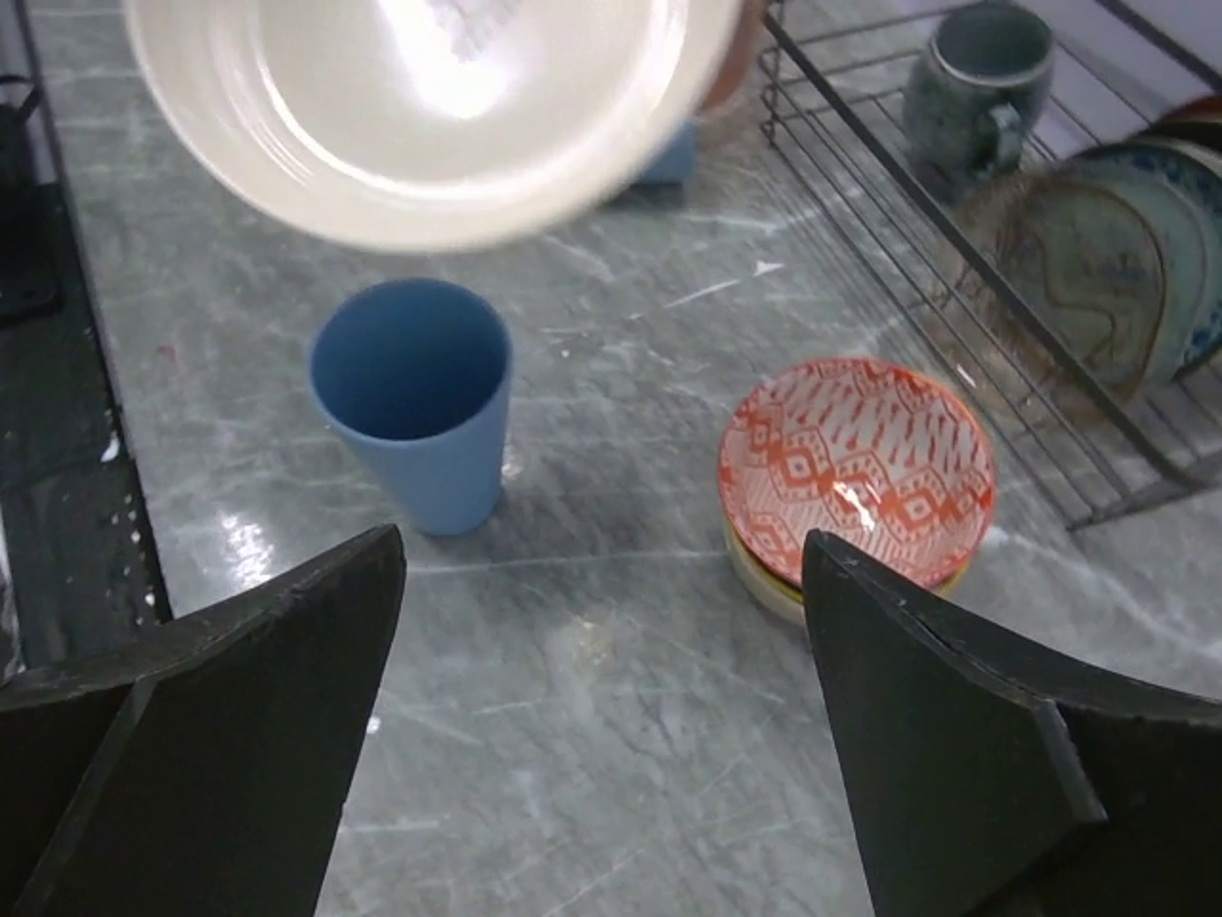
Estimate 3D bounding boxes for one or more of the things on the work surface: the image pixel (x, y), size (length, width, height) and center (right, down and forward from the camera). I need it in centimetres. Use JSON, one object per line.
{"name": "blue plastic cup", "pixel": [413, 375], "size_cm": [8.5, 8.3, 12.9], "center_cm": [-8.8, -1.4, 37.7]}

